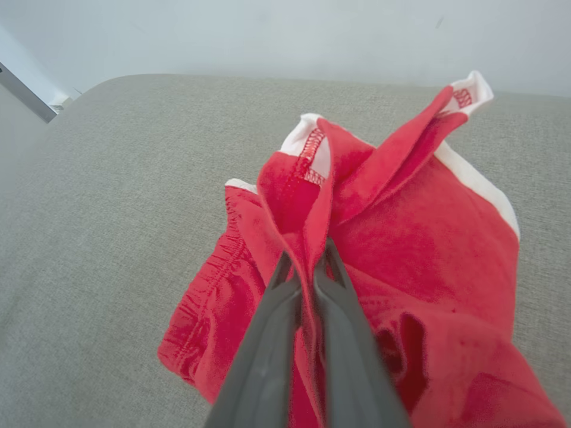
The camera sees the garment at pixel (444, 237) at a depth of fourteen centimetres.
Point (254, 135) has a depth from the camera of thirty-two centimetres.
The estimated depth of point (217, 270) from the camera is nineteen centimetres.
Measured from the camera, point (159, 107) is forty-three centimetres away.
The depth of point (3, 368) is twenty-six centimetres.
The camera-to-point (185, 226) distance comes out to twenty-seven centimetres.
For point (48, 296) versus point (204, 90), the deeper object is point (204, 90).
